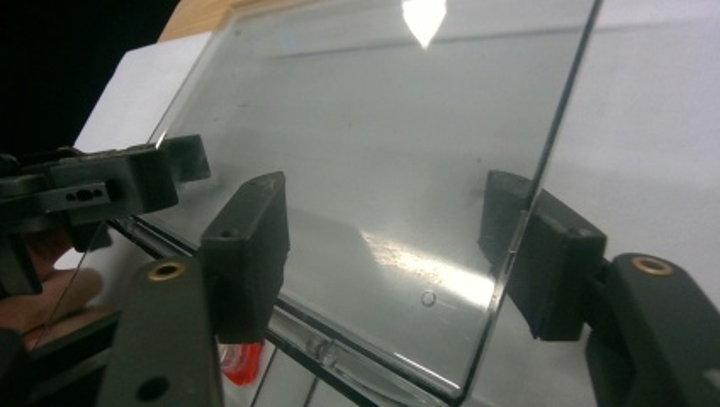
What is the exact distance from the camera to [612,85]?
110 millimetres

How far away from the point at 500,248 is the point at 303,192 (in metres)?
0.098

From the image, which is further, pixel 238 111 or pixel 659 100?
pixel 238 111

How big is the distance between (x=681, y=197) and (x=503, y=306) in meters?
0.052

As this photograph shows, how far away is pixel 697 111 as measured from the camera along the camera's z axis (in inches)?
3.79

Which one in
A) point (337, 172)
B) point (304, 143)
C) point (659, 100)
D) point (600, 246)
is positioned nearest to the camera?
point (600, 246)

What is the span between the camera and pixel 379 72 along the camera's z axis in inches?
6.72

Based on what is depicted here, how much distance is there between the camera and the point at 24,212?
0.438ft

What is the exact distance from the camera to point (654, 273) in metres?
0.063

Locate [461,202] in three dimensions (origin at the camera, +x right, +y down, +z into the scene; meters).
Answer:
(0.034, 0.000, 0.124)

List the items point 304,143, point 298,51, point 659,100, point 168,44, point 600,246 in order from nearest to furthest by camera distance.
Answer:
1. point 600,246
2. point 659,100
3. point 304,143
4. point 298,51
5. point 168,44

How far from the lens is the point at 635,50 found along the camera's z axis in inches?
4.35

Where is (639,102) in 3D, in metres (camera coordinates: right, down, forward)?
(0.080, -0.029, 0.105)

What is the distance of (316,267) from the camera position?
148 millimetres

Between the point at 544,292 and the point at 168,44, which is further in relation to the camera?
the point at 168,44

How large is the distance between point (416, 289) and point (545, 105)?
2.88 inches

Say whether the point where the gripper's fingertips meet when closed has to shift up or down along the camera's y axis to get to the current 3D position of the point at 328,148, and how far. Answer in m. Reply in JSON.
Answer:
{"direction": "up", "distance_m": 0.032}

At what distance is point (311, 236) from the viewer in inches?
6.13

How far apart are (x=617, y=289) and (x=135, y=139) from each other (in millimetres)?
345

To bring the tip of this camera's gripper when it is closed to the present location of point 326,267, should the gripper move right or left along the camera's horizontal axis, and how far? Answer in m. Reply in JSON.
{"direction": "left", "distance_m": 0.022}

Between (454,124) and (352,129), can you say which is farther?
(352,129)

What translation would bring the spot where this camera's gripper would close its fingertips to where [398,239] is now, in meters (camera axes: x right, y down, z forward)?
(0.005, 0.007, 0.019)

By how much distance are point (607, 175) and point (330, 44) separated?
0.501 ft

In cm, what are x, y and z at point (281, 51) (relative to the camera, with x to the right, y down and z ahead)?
(-4.9, -9.4, 22.8)

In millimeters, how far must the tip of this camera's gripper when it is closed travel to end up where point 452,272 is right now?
26

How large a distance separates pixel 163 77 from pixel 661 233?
364mm

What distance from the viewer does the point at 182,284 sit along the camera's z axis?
2.51 inches
